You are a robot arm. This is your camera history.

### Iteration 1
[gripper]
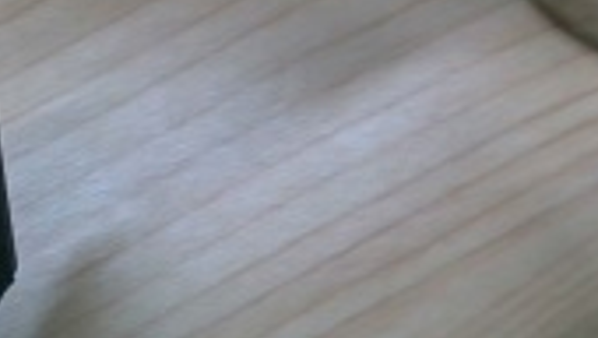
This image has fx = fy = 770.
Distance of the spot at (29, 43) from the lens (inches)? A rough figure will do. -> 4 inches.

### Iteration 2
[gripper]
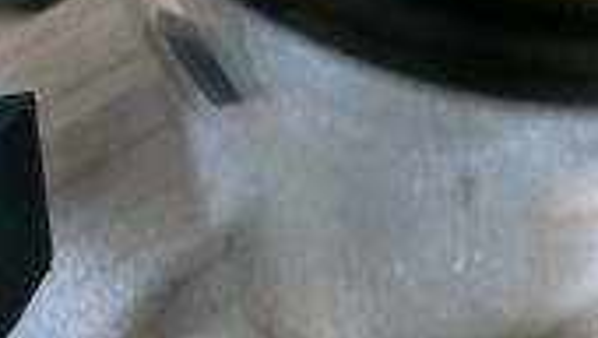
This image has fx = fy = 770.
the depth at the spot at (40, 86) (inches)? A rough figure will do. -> 5 inches.
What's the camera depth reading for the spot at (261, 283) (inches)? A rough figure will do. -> 4 inches.

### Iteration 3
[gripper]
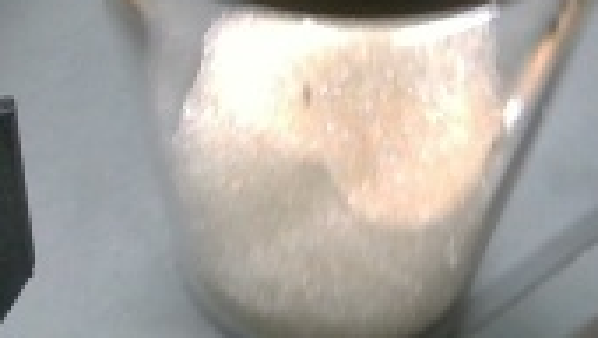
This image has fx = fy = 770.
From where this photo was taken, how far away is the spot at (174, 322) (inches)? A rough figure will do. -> 6 inches.
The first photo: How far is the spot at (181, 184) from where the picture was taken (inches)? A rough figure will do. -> 4 inches.
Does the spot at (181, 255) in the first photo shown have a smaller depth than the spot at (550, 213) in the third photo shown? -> Yes.
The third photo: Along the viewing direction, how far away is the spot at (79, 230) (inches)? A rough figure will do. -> 7 inches.
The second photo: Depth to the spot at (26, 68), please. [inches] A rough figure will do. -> 5 inches.
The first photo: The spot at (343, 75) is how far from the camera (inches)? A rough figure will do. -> 4 inches.
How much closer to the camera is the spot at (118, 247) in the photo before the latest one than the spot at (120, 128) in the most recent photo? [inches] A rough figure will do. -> 3 inches.
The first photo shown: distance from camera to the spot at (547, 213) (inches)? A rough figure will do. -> 4 inches.
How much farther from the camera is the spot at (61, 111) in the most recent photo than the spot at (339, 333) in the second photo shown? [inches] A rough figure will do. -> 4 inches.
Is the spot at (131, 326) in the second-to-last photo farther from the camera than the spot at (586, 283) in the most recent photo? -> No.
